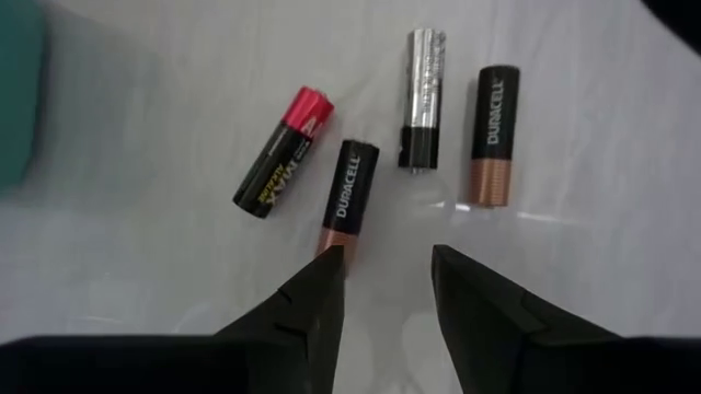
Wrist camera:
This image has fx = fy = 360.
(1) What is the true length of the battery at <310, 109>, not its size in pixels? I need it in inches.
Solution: 1.9 inches
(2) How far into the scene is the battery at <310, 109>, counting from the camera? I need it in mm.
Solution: 125 millimetres
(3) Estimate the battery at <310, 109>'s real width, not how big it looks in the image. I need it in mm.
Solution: 13 millimetres
